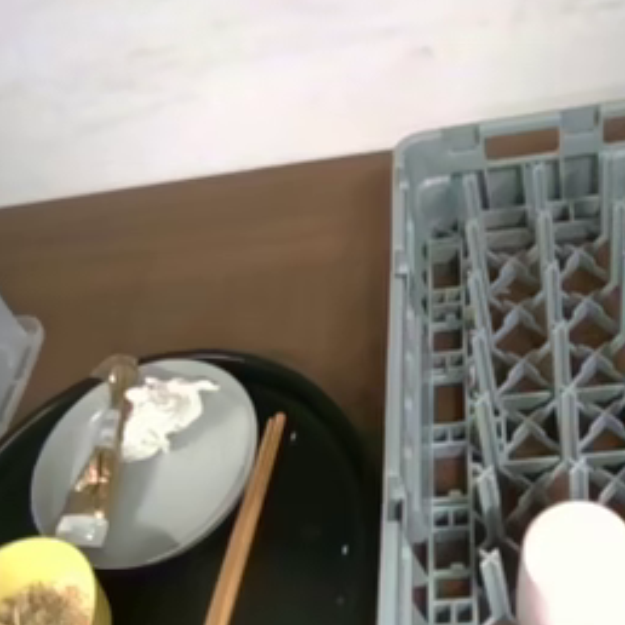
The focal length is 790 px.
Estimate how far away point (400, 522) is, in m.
0.46
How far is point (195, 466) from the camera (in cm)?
61.7
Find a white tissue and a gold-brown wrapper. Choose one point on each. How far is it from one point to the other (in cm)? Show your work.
White tissue: at (170, 408), depth: about 61.7 cm
Gold-brown wrapper: at (105, 456), depth: about 60.2 cm
Offset in the image plane: about 5.9 cm
Depth offset = 61.7 - 60.2 = 1.5 cm
Straight-line distance = sqrt(offset in the image plane^2 + depth offset^2) = sqrt(5.9^2 + 1.5^2) = 6.1 cm
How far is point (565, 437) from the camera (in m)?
0.54
